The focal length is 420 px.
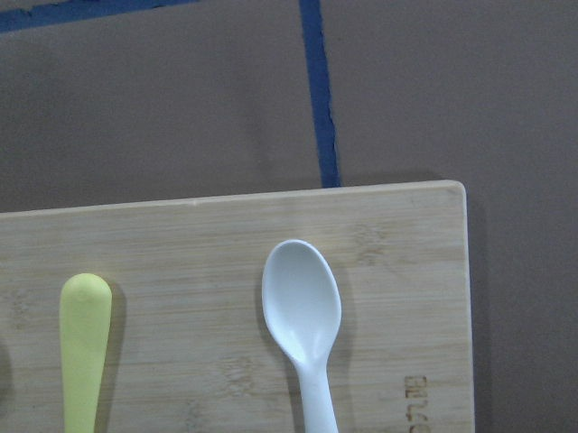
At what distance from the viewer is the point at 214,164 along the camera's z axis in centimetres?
20.0

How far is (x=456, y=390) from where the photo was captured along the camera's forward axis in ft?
0.619

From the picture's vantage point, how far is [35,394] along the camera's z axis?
197 millimetres

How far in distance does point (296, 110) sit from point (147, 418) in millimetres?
160

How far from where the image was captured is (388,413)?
190 millimetres

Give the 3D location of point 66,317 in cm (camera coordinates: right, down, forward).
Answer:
(-9.9, 4.4, 18.6)

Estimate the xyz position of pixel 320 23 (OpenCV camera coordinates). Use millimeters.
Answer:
(14, -90, 193)

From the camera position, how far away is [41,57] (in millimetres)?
199

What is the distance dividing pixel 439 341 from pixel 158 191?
14.7 centimetres

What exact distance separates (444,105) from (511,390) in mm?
140

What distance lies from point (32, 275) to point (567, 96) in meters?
0.258

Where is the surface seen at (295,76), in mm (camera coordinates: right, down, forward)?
(3, -66, 195)

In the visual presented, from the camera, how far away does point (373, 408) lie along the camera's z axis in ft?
0.625

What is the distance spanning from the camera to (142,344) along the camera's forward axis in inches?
7.60

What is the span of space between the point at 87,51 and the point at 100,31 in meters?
0.012

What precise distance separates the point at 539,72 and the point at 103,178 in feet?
0.687

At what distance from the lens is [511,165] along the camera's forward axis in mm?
194

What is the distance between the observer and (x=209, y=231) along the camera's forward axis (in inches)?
7.39
